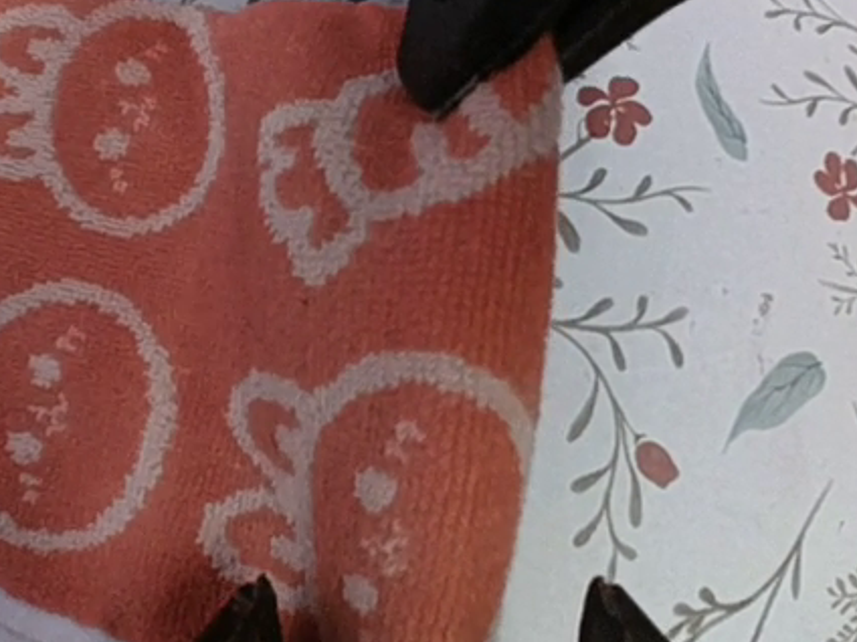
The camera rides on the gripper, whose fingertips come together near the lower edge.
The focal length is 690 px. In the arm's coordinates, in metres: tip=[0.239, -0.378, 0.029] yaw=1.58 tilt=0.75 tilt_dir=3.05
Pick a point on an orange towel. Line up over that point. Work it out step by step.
Orange towel: pixel (166, 317)
Where the gripper would land: (431, 616)
Gap right in the image: about -0.046 m
Gap up in the image: about 0.048 m
Image right, in the arm's axes = (cos(yaw), sin(yaw)) = (cos(1.58), sin(1.58)) = (-0.009, 1.000)
Image up, in the arm's axes = (-sin(yaw), cos(yaw)) = (-1.000, -0.009)
Move = gap right * image right + gap up * image up = -0.046 * (-0.009, 1.000) + 0.048 * (-1.000, -0.009) = (-0.048, -0.046) m
New position = tip + move = (0.239, -0.378) + (-0.048, -0.046) = (0.191, -0.424) m
Length of the move = sqrt((-0.048)^2 + (-0.046)^2) = 0.066 m
Already lined up (within 0.02 m)? 0.066 >= 0.02, so no
